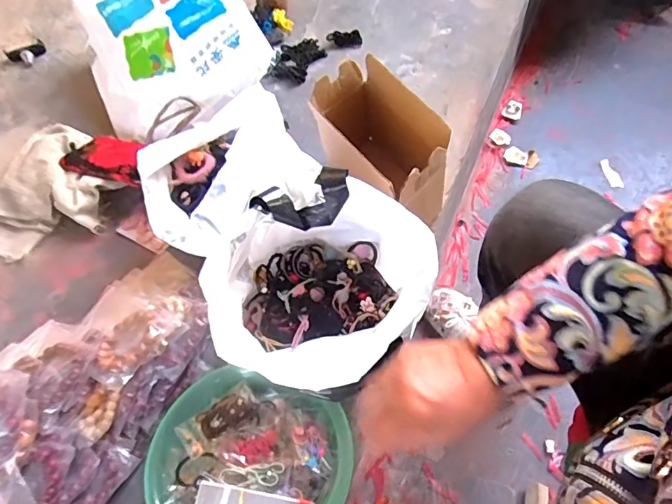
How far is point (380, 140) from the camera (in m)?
0.654
